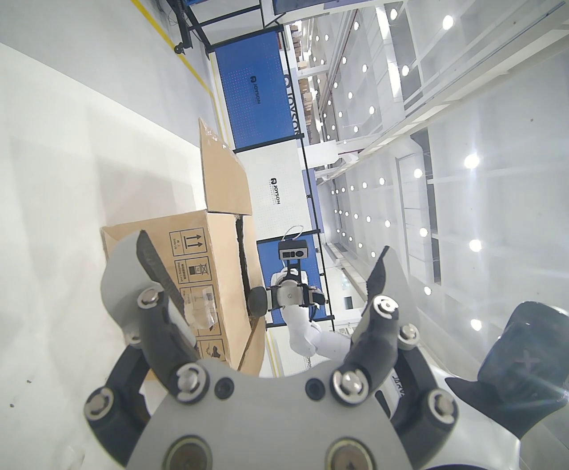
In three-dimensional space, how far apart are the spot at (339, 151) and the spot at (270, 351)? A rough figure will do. 5.1 m.
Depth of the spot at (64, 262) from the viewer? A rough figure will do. 0.2 m.
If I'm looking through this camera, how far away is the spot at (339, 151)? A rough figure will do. 5.7 m.
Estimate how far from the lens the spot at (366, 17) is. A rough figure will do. 4.4 m.
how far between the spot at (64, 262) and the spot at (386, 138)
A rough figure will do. 5.9 m.
